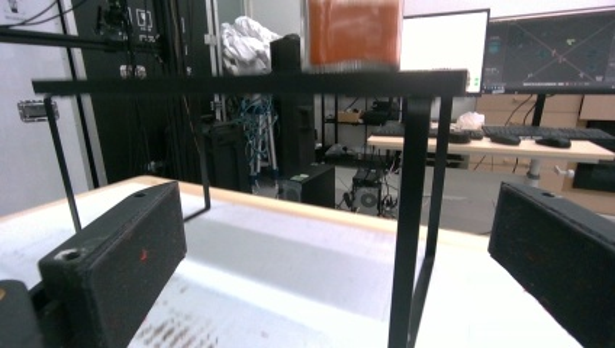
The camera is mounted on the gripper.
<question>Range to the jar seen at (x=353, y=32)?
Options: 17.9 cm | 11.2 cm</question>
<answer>17.9 cm</answer>
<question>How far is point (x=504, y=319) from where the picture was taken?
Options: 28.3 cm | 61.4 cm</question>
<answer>28.3 cm</answer>
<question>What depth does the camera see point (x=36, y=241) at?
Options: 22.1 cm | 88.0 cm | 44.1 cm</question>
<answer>44.1 cm</answer>
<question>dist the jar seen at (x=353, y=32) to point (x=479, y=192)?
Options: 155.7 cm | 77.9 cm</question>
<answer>155.7 cm</answer>
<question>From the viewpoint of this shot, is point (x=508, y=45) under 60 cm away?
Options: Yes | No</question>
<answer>No</answer>
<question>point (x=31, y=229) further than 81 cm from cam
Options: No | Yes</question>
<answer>No</answer>
